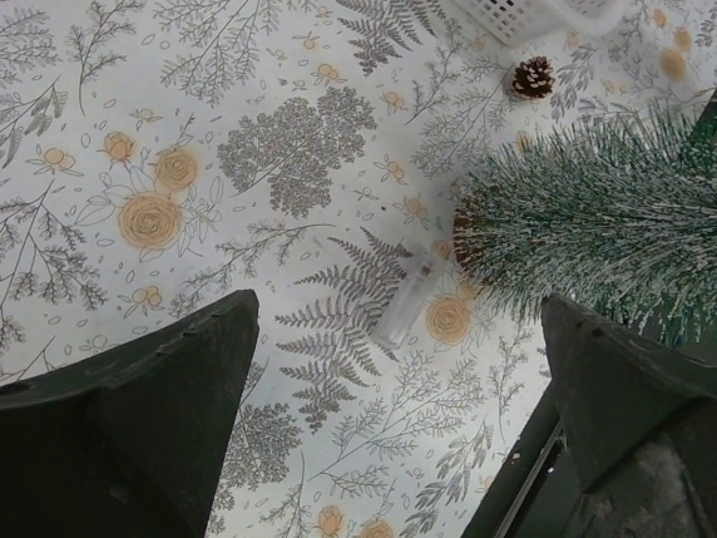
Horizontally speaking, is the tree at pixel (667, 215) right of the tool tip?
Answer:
Yes.
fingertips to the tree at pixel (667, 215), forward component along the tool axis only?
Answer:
2.5 inches.
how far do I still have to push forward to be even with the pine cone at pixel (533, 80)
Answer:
12.4 inches.
